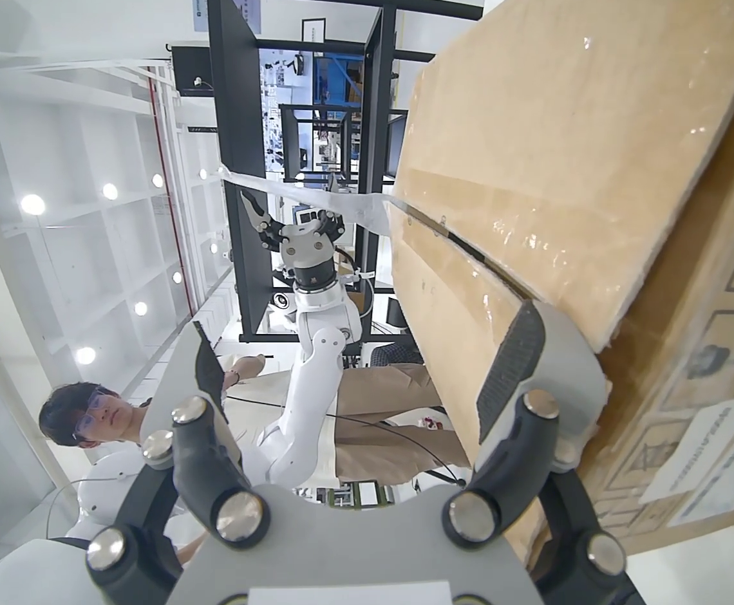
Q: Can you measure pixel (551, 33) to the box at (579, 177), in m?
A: Best guess: 0.061 m.
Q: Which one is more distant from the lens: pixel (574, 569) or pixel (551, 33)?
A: That would be pixel (551, 33).
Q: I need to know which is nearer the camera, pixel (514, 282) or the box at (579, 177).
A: Closer: the box at (579, 177)
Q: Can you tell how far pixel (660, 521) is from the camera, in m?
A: Approximately 0.119 m.
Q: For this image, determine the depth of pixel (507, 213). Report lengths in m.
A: Looks like 0.121 m.
